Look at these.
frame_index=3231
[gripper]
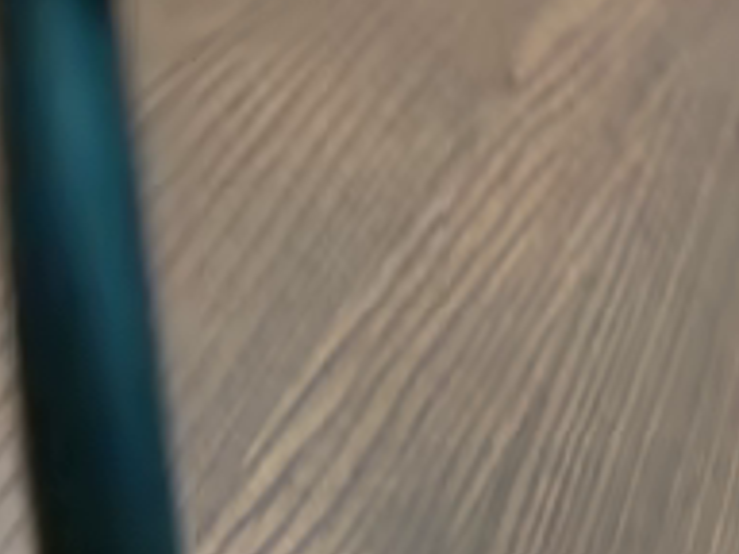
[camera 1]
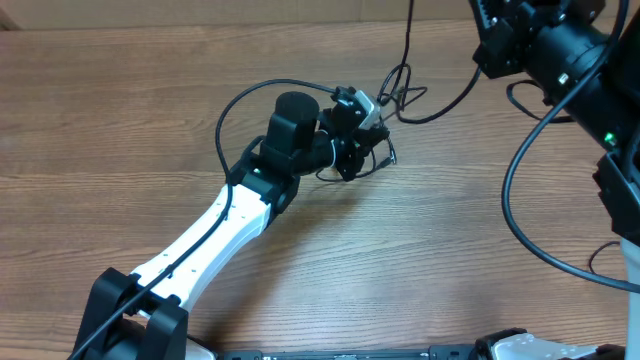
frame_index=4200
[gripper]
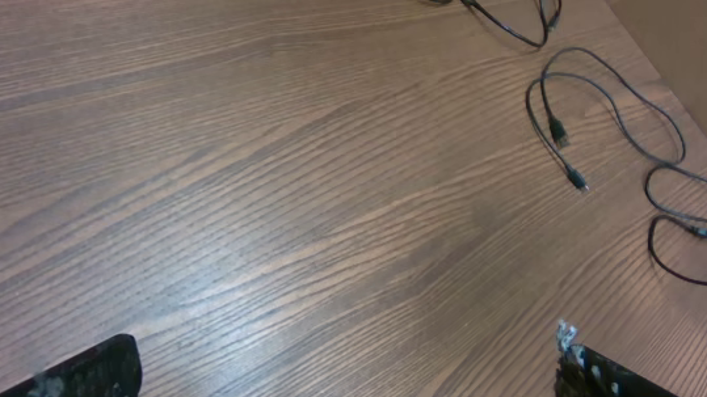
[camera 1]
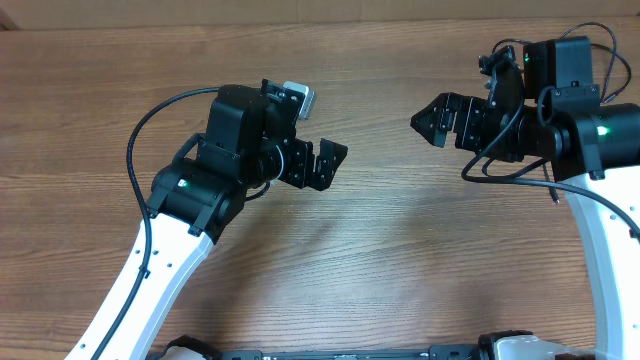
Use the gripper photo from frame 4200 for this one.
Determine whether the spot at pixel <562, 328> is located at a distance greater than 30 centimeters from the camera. yes
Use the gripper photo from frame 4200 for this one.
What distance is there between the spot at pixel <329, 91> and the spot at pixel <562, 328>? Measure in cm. 36.1 centimeters
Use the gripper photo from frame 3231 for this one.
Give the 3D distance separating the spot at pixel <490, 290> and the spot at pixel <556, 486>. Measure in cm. 8.9 centimeters
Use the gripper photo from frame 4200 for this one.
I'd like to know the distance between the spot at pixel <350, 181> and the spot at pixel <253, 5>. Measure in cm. 22.7 centimeters
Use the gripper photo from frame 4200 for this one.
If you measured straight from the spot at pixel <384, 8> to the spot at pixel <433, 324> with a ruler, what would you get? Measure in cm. 39.4 centimeters
